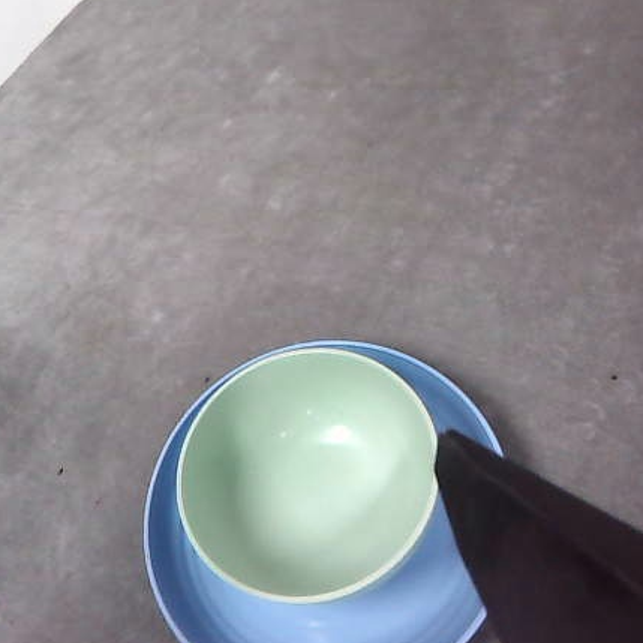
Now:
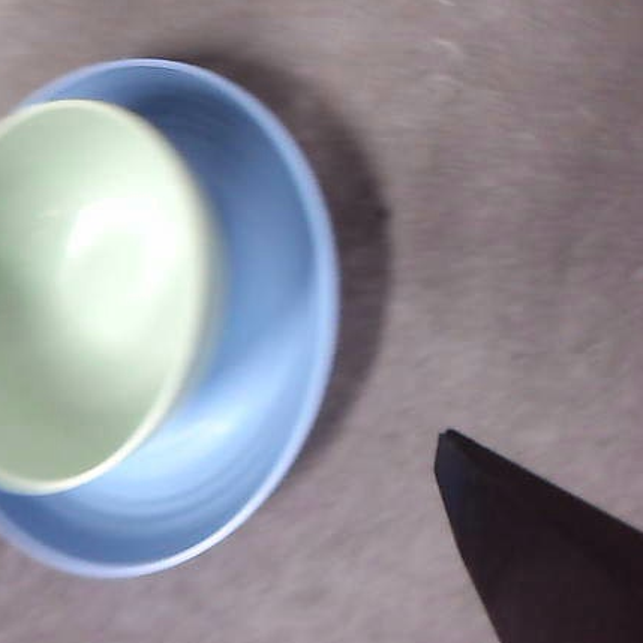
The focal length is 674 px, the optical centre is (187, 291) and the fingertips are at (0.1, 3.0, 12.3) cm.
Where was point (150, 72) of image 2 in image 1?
[387, 356]
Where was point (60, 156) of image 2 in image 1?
[314, 385]
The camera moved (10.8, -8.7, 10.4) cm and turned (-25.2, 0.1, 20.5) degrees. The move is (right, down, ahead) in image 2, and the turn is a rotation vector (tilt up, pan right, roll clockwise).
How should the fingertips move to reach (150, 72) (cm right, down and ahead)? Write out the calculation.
Same point in image 1: (387, 356)
Lens distortion: small
Corrected for the turn = (387, 356) rotated by (25.2, -0.1, -20.5) degrees = (357, -27)
Disparity in x = 357 - 150 = 207 px
Pixels from centre = 357 - 187 = 170 px
Depth = (focal length * move right - pixels from centre * move ahead) / disparity = (674 * 10.8 - 170 * 10.4) / 207 = (7279.2 - 1768) / 207 = 5511.2 / 207 = 26.6 cm
Right of the camera = (x - centre x) * depth / focal length = (150 - 187) * 26.6 / 674 = -1.5 cm
Down from the camera = (y - centre y) * depth / focal length = (72 - 291) * 26.6 / 674 = -8.6 cm
From the fingertips = (right, down, depth) - fingertips = (-1.5, -8.6, 26.6) - (0.1, 3.0, 12.3) = (-1.6, -11.6, 14.3) cm
Between the fingers? no
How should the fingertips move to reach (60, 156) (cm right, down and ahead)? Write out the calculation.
Same point in image 1: (314, 385)
Lens distortion: small
Corrected for the turn = (314, 385) rotated by (25.2, -0.1, -20.5) degrees = (290, 34)
Disparity in x = 290 - 60 = 230 px
Pixels from centre = 290 - 187 = 103 px
Depth = (focal length * move right - pixels from centre * move ahead) / disparity = (674 * 10.8 - 103 * 10.4) / 230 = (7279.2 - 1071.2) / 230 = 6208 / 230 = 27.0 cm
Right of the camera = (x - centre x) * depth / focal length = (60 - 187) * 27.0 / 674 = -5.1 cm
Down from the camera = (y - centre y) * depth / focal length = (156 - 291) * 27.0 / 674 = -5.4 cm
From the fingertips = (right, down, depth) - fingertips = (-5.1, -5.4, 27.0) - (0.1, 3.0, 12.3) = (-5.2, -8.4, 14.7) cm
Between the fingers? no
